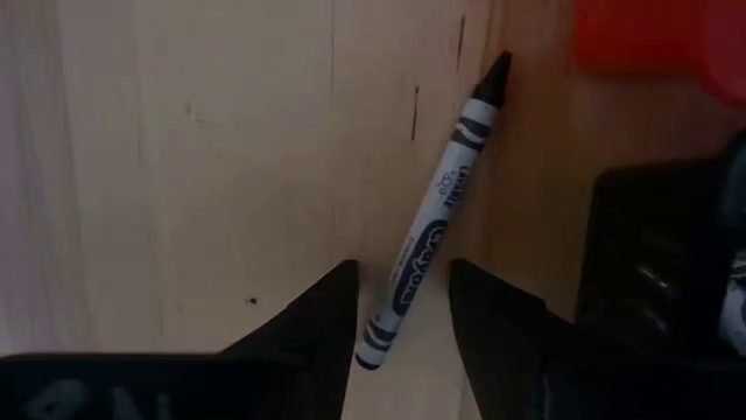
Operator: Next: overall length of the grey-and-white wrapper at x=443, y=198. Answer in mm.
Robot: 77 millimeters
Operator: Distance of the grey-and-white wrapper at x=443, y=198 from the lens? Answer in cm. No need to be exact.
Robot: 9 centimeters
